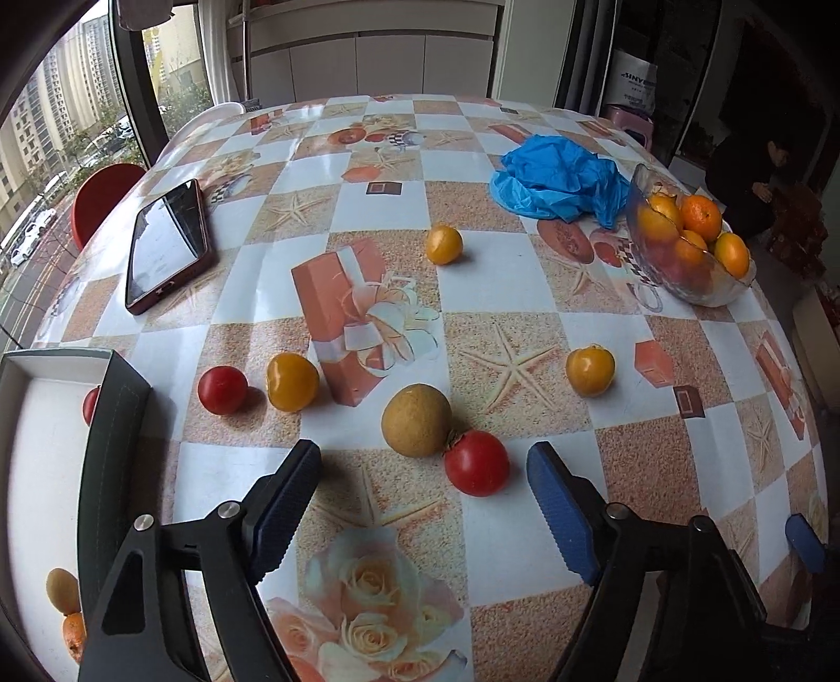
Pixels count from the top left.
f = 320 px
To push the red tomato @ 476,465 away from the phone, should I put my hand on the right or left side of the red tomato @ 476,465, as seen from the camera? left
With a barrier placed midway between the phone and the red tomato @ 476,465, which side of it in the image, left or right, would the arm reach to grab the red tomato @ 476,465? right
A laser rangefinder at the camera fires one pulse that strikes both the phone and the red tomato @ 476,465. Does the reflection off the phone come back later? yes
